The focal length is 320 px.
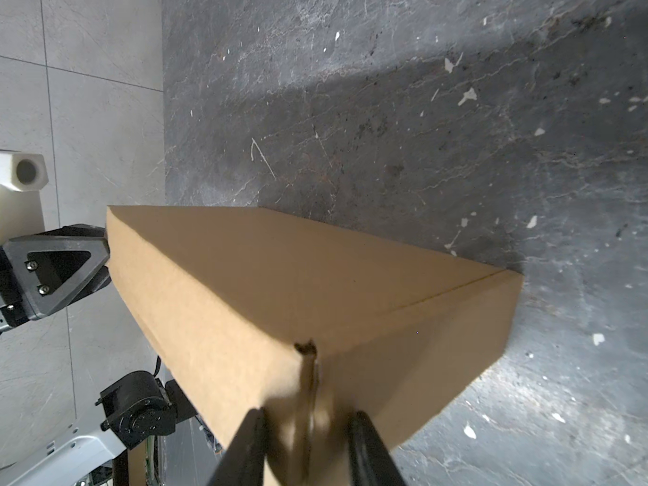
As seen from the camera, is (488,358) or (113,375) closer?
(488,358)

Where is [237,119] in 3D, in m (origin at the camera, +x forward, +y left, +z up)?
(0.406, 0.113, 0.149)

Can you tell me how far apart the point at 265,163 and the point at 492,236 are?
0.254 m

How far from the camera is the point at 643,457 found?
0.156 metres

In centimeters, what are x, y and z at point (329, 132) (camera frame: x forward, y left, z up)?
(28.8, -0.4, 9.3)

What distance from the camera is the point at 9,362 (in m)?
0.589

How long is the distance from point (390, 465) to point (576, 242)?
15.7 centimetres

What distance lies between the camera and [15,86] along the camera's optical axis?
0.520m

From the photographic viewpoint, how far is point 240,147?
406 mm

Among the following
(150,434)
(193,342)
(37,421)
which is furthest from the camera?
(37,421)

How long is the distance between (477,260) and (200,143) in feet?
1.447

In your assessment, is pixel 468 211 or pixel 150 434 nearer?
pixel 468 211

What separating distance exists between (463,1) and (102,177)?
2.265 feet

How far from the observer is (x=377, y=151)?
0.253 meters

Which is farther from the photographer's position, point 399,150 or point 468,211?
point 399,150

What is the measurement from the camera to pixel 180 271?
0.430 ft

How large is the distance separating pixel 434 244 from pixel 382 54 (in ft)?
0.457

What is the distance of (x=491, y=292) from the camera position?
15.5 cm

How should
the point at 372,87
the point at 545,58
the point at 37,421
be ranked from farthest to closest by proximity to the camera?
the point at 37,421 → the point at 372,87 → the point at 545,58

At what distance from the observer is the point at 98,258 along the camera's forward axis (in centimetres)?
26.0

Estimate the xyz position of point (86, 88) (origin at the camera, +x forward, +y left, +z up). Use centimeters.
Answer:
(58.6, 45.5, 27.7)

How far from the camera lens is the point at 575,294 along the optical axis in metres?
0.170

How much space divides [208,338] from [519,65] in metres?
0.205
